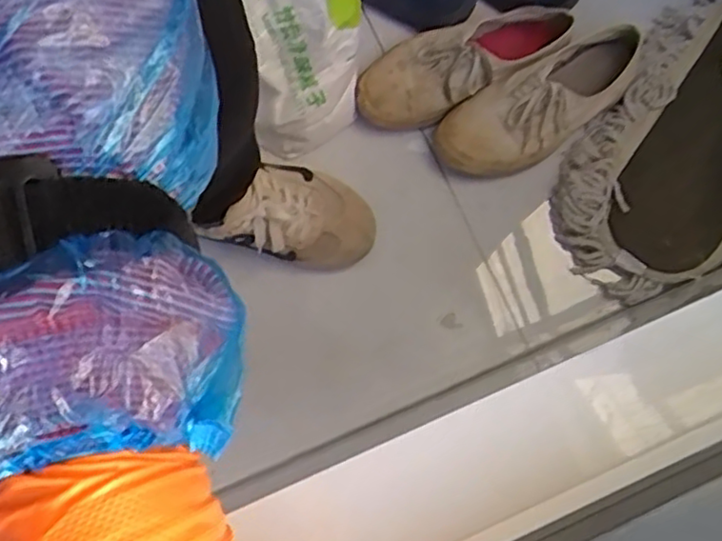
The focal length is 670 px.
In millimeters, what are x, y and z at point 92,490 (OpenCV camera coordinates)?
(-58, 48, 145)

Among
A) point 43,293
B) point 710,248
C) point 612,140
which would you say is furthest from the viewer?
point 612,140

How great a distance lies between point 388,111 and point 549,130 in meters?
0.171

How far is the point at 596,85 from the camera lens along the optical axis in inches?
29.08

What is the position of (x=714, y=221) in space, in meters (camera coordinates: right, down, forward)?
(0.357, -0.049, 0.675)

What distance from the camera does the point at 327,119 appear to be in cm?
69.9

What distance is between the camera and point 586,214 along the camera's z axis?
699 millimetres

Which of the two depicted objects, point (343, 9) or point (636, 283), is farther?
point (636, 283)

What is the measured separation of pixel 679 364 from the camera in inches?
12.34

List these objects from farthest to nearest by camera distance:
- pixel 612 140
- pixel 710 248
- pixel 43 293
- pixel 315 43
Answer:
pixel 612 140 → pixel 710 248 → pixel 315 43 → pixel 43 293

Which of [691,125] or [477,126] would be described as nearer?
[477,126]

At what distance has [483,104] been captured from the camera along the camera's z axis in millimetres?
700

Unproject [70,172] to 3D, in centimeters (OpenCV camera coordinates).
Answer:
(-7.4, -2.5, 17.0)

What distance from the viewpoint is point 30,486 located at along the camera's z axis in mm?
145

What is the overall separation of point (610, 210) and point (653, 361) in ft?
1.408

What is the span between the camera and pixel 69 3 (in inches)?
6.51

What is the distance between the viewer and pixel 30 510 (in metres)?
0.144

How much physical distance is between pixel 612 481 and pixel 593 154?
0.516 meters

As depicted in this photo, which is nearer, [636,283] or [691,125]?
[636,283]

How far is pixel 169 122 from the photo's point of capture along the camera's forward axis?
0.598 ft

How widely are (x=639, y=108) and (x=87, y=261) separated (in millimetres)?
750

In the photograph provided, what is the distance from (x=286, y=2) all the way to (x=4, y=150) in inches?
16.57
